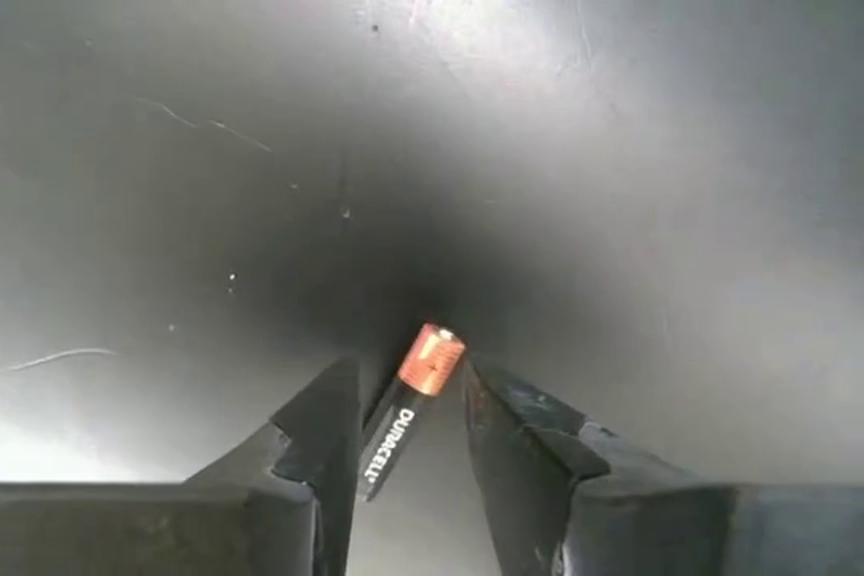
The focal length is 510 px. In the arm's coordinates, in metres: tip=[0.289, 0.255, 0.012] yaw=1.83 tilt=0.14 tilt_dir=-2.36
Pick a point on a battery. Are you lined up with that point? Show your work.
Battery: pixel (436, 352)
Where the gripper would land: (409, 355)
Offset right in the image: about 0.007 m
Offset up in the image: about 0.001 m
Image right, in the arm's axes = (cos(yaw), sin(yaw)) = (cos(1.83), sin(1.83)) = (-0.256, 0.967)
Image up, in the arm's axes = (-sin(yaw), cos(yaw)) = (-0.967, -0.256)
Move = offset right * image right + offset up * image up = 0.007 * (-0.256, 0.967) + 0.001 * (-0.967, -0.256) = (-0.003, 0.007) m
Target = tip + move = (0.289, 0.255) + (-0.003, 0.007) = (0.286, 0.262) m
Length of the move = sqrt((-0.003)^2 + 0.007^2) = 0.008 m
Lined up (within 0.02 m)? 0.008 < 0.02, so yes
